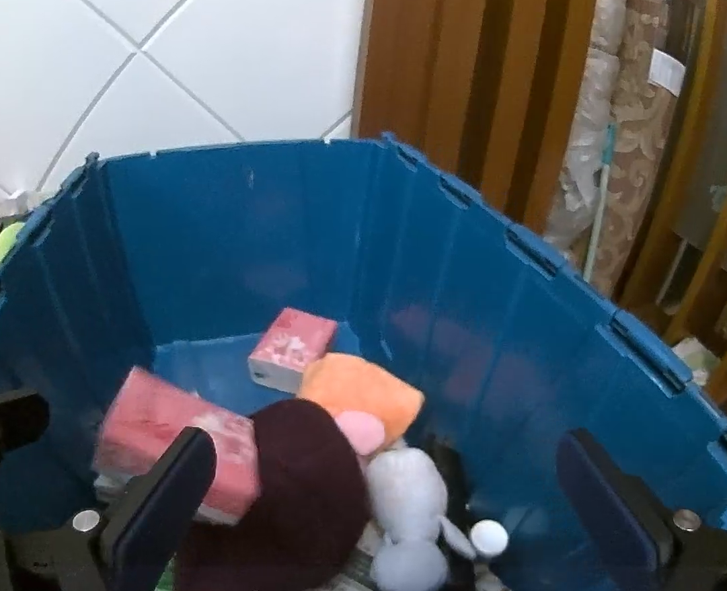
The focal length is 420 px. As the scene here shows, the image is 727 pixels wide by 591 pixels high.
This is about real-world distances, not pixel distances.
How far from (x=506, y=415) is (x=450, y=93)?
61.1 cm

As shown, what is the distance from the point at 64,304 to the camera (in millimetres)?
293

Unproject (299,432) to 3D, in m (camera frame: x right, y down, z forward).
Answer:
(-0.053, 0.110, 0.321)

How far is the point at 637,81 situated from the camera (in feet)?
2.437

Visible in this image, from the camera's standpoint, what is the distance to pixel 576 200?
85.2 cm

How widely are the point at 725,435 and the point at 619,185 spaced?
3.063 feet

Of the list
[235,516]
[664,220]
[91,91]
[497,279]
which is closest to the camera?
[235,516]

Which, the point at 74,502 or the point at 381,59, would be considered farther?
the point at 381,59

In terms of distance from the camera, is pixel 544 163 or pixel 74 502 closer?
pixel 74 502

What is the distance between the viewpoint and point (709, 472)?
0.141m

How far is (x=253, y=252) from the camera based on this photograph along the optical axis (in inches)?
22.10

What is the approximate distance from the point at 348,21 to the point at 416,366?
0.677 m

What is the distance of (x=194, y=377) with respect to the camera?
538 millimetres

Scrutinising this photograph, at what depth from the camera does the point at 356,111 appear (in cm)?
75.3

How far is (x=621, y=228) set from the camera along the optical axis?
0.931 metres

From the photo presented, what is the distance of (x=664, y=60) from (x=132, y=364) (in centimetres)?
122.8

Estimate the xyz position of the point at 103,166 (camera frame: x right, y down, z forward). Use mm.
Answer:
(-324, -161, 425)

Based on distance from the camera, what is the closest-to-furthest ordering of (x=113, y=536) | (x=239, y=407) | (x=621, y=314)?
1. (x=113, y=536)
2. (x=621, y=314)
3. (x=239, y=407)

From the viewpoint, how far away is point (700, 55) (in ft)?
2.289

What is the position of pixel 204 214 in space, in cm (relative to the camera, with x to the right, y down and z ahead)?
(-20.9, -10.7, 51.2)

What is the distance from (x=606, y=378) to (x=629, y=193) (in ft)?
2.960

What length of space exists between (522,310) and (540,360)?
40mm

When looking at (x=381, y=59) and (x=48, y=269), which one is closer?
(x=48, y=269)
